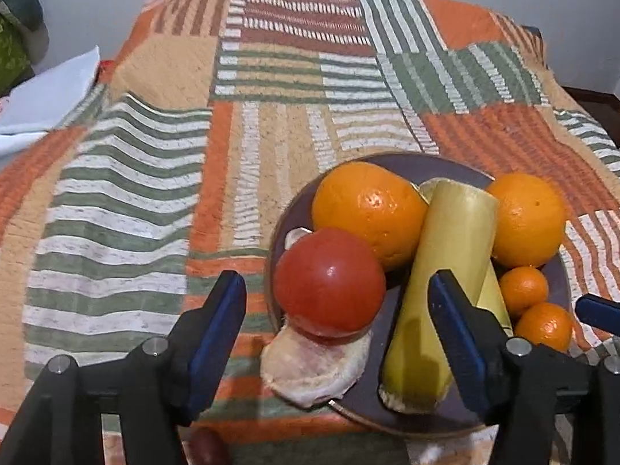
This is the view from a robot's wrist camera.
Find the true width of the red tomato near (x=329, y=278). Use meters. 0.046 m
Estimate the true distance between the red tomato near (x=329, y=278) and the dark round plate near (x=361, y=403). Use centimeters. 7.2 cm
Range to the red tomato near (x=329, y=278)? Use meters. 0.136 m
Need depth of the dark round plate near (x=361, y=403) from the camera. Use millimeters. 148 mm
